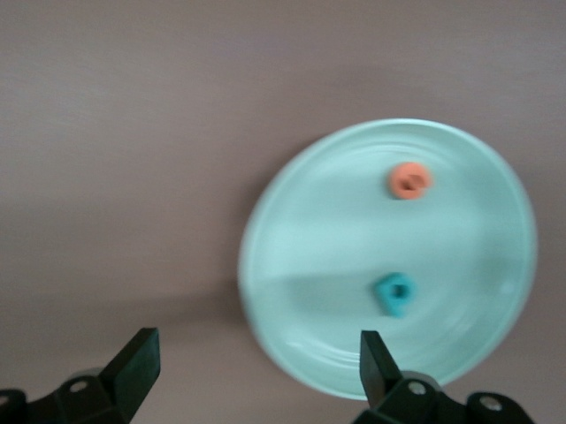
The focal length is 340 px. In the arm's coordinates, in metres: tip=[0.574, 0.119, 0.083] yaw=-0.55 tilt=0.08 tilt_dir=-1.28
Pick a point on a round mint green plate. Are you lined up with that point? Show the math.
Round mint green plate: pixel (293, 265)
Where the gripper would land: (261, 285)
Offset right in the picture ≈ 0.022 m
Offset up in the picture ≈ 0.010 m
Picture right, in the arm's axes = (cos(yaw), sin(yaw)) = (cos(-0.55), sin(-0.55)) = (0.853, -0.523)
Picture up, in the arm's axes = (-sin(yaw), cos(yaw)) = (0.523, 0.853)
Move = offset right × picture right + offset up × picture up = 0.022 × (0.853, -0.523) + 0.010 × (0.523, 0.853) = (0.024, -0.003) m
Target = tip + move = (0.574, 0.119) + (0.024, -0.003) = (0.598, 0.116) m
Length of the move = √(0.024² + (-0.003)²) = 0.024 m
Lined up (within 0.02 m)? 0.024 ≥ 0.02, so no
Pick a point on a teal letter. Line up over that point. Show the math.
Teal letter: pixel (394, 294)
Where the gripper would land: (261, 285)
Offset right in the picture ≈ 0.097 m
Offset up in the picture ≈ -0.017 m
Picture right, in the arm's axes = (cos(yaw), sin(yaw)) = (cos(-0.55), sin(-0.55)) = (0.853, -0.523)
Picture up, in the arm's axes = (-sin(yaw), cos(yaw)) = (0.523, 0.853)
Move = offset right × picture right + offset up × picture up = 0.097 × (0.853, -0.523) + (-0.017) × (0.523, 0.853) = (0.074, -0.065) m
Target = tip + move = (0.574, 0.119) + (0.074, -0.065) = (0.648, 0.054) m
Length of the move = √(0.074² + (-0.065)²) = 0.098 m
Already lined up (within 0.02 m)? 0.098 ≥ 0.02, so no
